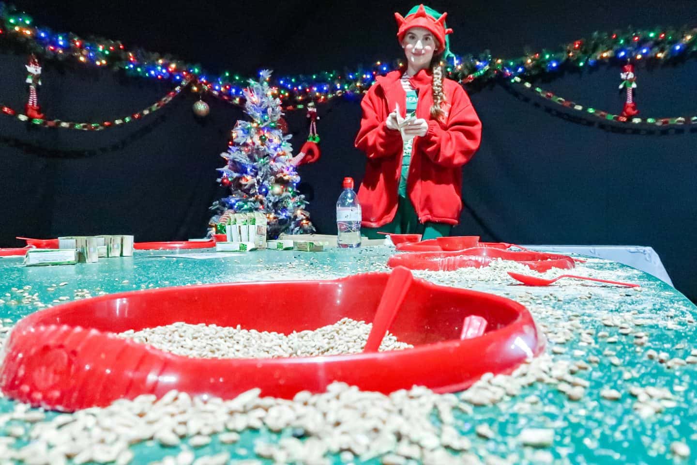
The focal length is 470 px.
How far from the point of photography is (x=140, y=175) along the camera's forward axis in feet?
12.0

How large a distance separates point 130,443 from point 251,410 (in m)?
0.06

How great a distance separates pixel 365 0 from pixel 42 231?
3066mm

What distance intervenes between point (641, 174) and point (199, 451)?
363 cm

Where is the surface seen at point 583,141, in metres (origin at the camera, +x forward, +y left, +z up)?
(3.30, -1.66, 0.64)

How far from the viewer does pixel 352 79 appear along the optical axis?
13.3 ft

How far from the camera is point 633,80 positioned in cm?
309

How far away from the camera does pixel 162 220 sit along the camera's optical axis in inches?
151

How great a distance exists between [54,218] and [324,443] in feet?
11.6

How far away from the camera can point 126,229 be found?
11.7ft

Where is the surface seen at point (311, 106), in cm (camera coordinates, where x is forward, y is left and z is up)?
(420, 33, 114)

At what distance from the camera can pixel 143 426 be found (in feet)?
0.76

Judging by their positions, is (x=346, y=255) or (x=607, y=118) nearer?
(x=346, y=255)

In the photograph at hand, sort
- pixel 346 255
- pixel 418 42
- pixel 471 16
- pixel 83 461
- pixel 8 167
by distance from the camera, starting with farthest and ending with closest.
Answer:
pixel 471 16, pixel 8 167, pixel 418 42, pixel 346 255, pixel 83 461

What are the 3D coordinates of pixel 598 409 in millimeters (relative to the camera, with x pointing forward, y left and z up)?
(264, -141, -100)

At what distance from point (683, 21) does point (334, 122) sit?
8.58ft

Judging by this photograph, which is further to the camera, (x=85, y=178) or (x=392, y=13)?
(x=392, y=13)

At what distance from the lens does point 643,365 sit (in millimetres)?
343

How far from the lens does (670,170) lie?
3.10m

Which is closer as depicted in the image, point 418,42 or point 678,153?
point 418,42

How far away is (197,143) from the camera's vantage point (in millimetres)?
4117

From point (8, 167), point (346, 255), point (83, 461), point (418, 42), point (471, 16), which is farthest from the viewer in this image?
point (471, 16)

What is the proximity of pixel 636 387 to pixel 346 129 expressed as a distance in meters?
4.01
